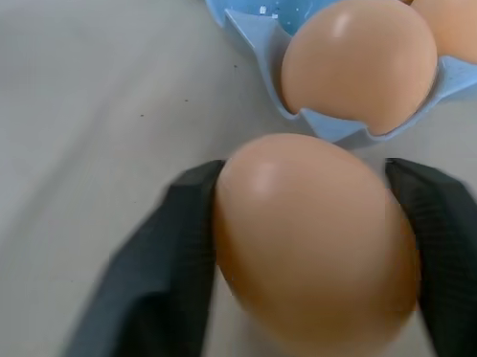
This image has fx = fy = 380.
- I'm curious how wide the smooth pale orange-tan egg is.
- 2.0 inches
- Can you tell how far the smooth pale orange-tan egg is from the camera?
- 2.8 inches
